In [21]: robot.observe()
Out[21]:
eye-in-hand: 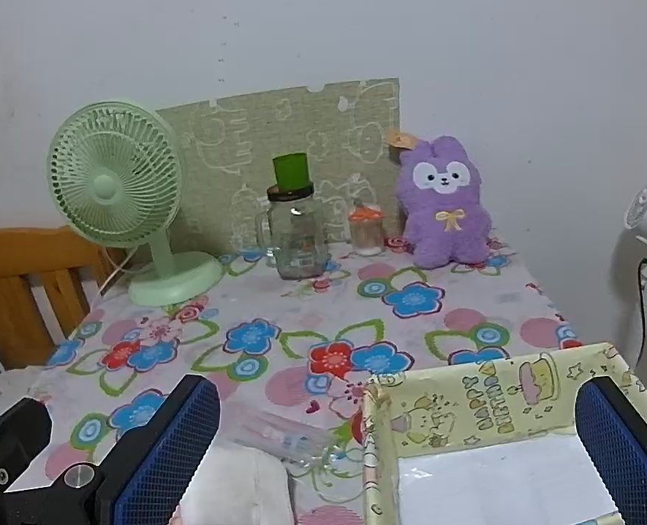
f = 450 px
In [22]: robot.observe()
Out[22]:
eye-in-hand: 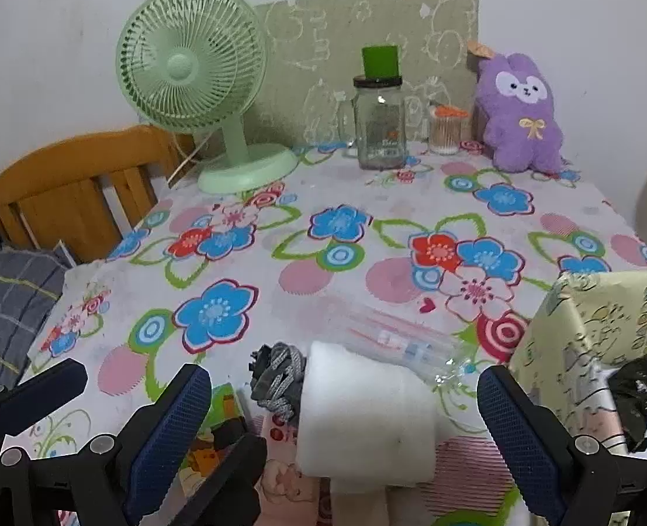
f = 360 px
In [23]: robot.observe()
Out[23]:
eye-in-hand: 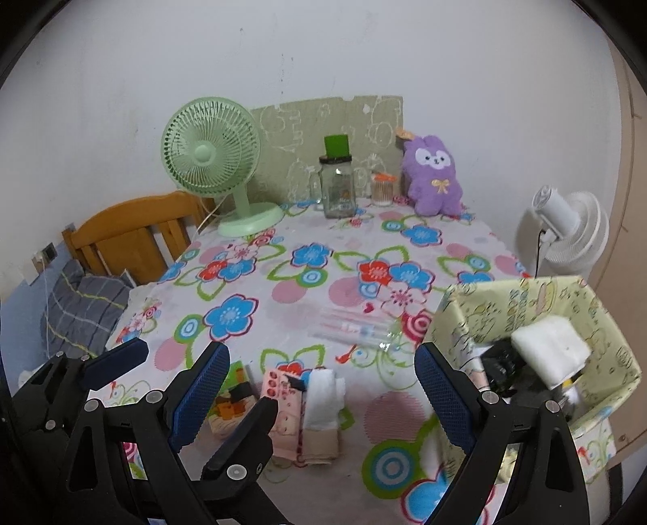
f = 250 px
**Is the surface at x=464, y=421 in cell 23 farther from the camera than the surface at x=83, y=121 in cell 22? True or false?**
False.

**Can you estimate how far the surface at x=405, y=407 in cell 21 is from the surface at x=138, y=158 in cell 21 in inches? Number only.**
18.1

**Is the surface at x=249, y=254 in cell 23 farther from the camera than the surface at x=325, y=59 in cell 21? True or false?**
False.

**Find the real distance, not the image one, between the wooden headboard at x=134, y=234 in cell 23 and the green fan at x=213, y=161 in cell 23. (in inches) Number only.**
23.4

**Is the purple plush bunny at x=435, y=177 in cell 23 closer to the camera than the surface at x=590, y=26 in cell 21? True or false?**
True.

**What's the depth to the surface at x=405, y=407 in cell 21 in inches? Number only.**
12.5

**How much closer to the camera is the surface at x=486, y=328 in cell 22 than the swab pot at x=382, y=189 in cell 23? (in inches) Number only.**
11.6

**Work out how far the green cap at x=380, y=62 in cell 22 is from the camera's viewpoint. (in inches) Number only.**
17.3

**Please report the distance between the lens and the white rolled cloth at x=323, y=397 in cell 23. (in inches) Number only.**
8.4

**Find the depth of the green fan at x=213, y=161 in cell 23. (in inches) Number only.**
15.8

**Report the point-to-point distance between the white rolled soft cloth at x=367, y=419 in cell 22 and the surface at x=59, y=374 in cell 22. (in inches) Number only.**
6.0

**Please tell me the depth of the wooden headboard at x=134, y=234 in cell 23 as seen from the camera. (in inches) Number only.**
28.6

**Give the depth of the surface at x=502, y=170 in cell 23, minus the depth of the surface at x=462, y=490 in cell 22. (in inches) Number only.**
15.1

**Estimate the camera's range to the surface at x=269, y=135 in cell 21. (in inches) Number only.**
29.7

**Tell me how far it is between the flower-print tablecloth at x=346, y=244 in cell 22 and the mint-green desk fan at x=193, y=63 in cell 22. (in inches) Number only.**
11.6

